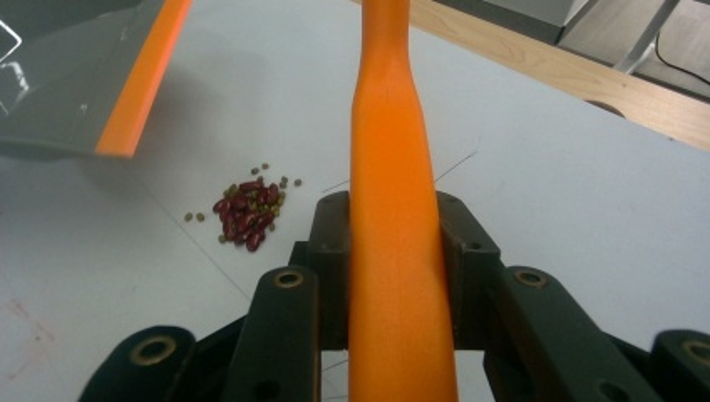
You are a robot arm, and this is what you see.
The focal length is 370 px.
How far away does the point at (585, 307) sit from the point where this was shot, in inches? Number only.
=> 7.9
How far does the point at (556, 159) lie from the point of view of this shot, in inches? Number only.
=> 10.5
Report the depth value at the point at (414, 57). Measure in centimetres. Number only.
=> 34.7
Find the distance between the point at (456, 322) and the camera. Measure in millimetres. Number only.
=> 79
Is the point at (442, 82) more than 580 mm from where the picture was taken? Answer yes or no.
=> No
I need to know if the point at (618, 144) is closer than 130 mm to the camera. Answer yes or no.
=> No
